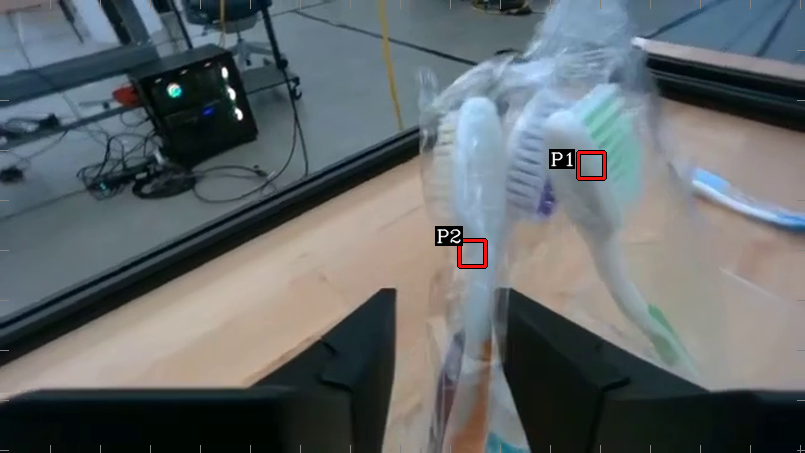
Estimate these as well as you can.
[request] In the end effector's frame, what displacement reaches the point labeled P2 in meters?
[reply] Right 0.007 m; up 0.015 m; back 0.001 m.
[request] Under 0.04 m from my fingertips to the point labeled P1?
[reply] No.
